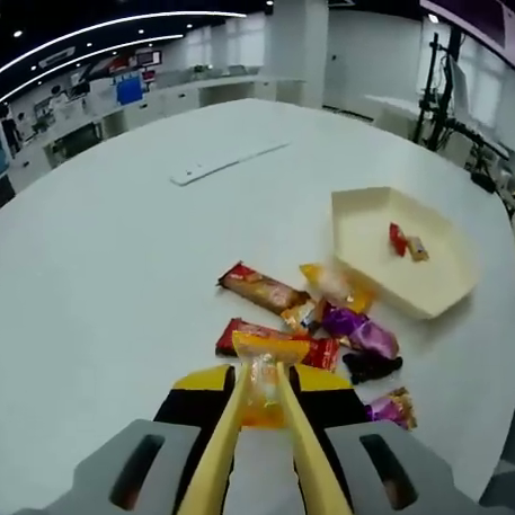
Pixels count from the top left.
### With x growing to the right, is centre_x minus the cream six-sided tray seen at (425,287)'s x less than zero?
Yes

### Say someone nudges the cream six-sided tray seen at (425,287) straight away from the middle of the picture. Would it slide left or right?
Right

